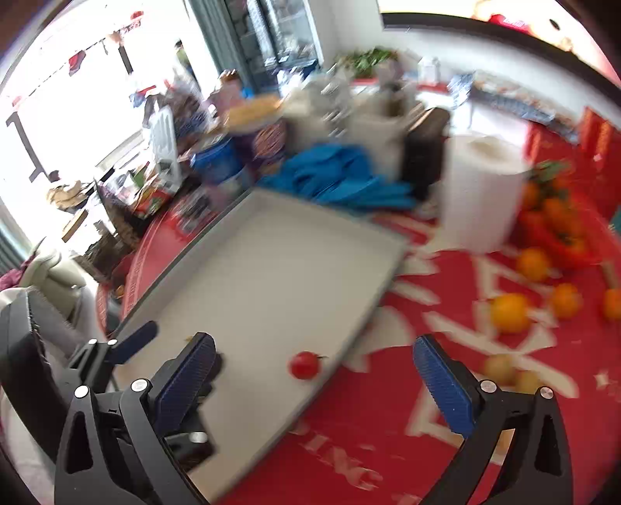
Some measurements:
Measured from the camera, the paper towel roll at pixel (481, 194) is 159 millimeters away.
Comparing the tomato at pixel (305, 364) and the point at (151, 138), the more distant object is the point at (151, 138).
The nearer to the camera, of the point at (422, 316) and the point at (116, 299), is the point at (422, 316).
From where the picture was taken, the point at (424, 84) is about 1144 millimeters away.
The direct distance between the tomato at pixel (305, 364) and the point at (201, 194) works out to 305 millimeters.
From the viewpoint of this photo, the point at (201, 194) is 336 millimeters away.
